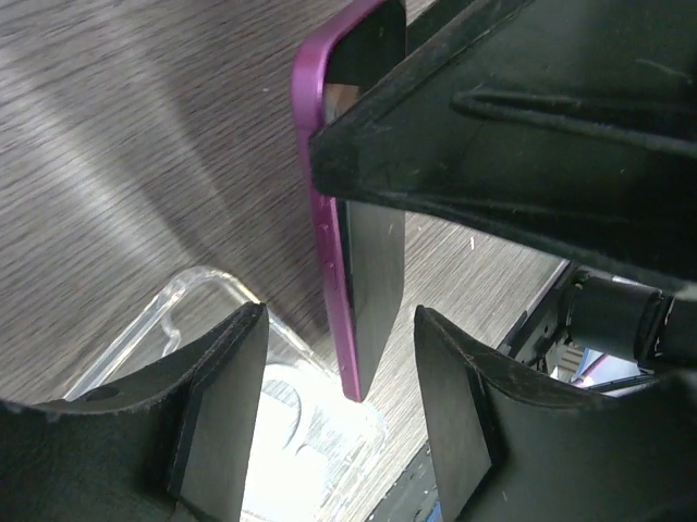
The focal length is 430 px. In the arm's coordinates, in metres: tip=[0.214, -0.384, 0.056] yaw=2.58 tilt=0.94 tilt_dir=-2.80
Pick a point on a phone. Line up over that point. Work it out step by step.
Phone: pixel (356, 48)
Going straight down, the gripper lands at: (340, 315)
Gap right in the image ~ -0.019 m (measured parallel to the ground, though from here the point appears right of the landing spot)
Gap up in the image ~ 0.078 m
Image right, in the arm's axes = (cos(yaw), sin(yaw)) = (cos(2.58), sin(2.58)) = (-0.846, 0.533)
Image up, in the arm's axes = (-sin(yaw), cos(yaw)) = (-0.533, -0.846)
Move = gap right * image right + gap up * image up = -0.019 * (-0.846, 0.533) + 0.078 * (-0.533, -0.846) = (-0.026, -0.076) m
New position = tip + move = (0.214, -0.384) + (-0.026, -0.076) = (0.188, -0.460) m
Distance to move = sqrt((-0.026)**2 + (-0.076)**2) = 0.080 m
Lined up before the move (within 0.02 m)? 0.080 >= 0.02, so no
